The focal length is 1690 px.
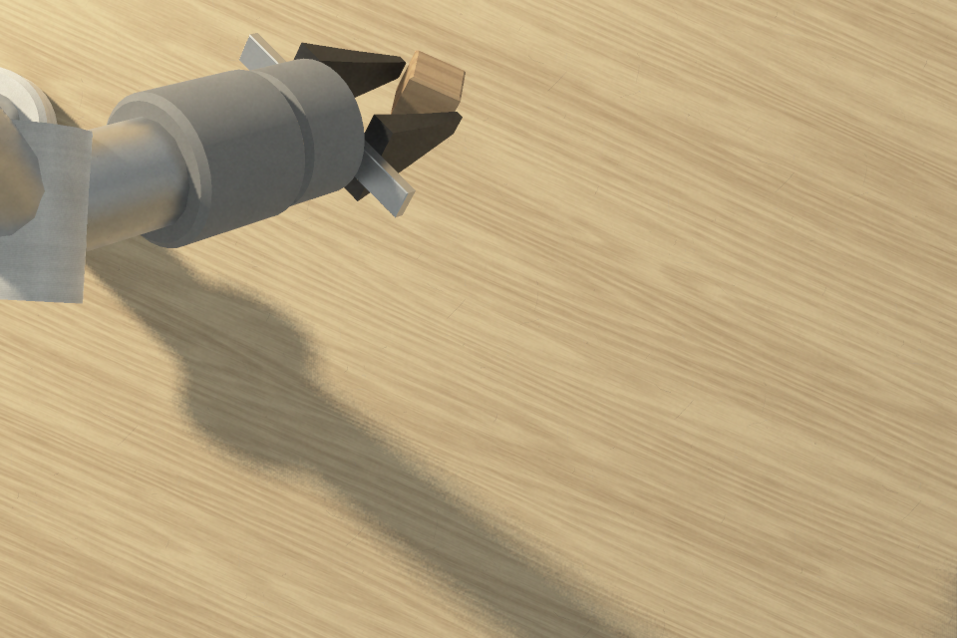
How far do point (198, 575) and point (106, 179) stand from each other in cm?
54.6

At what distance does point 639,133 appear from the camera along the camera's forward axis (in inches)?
44.56

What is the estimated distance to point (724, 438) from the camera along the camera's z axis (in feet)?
3.715

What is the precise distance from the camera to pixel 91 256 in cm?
113.2

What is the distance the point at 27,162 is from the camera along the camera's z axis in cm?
59.3

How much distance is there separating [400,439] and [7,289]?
1.807ft

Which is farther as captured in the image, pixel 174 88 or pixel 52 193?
pixel 174 88

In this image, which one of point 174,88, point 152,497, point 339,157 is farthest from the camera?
point 152,497

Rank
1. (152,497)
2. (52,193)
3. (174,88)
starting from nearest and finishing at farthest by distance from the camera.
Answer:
(52,193), (174,88), (152,497)

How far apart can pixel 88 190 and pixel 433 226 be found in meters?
0.517

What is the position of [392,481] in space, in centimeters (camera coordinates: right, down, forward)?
(-5.8, 10.9, 113.2)

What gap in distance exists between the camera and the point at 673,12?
3.712 feet

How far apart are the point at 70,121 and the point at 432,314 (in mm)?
274

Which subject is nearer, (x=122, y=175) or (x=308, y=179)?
(x=122, y=175)

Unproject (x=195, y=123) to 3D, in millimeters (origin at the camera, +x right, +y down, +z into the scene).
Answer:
(-111, -77, 664)

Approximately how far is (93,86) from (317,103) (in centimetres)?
46.3

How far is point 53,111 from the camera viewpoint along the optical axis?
1125 millimetres

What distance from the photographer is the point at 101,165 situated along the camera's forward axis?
637 millimetres

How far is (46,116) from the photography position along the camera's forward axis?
110.1cm

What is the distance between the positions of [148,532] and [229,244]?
7.89 inches

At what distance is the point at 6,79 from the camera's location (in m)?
1.097

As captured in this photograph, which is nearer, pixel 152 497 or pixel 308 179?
pixel 308 179

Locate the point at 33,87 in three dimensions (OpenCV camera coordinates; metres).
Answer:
(-0.290, -0.151, 1.103)
